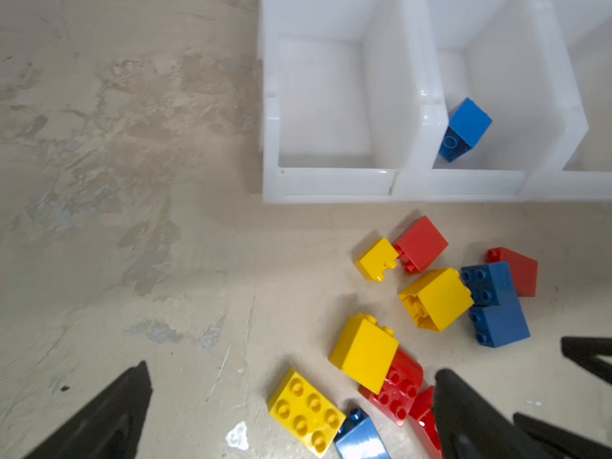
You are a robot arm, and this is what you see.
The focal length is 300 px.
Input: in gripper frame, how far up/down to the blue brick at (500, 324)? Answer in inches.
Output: 4.1 down
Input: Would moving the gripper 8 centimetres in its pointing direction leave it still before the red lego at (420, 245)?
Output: Yep
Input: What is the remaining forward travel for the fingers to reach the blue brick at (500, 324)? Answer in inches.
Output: 4.9
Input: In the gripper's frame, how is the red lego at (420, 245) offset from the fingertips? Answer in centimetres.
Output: 11.6 right, then 4.9 down, then 15.9 forward
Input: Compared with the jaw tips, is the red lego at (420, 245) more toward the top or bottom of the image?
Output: Top
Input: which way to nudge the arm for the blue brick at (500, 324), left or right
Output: right
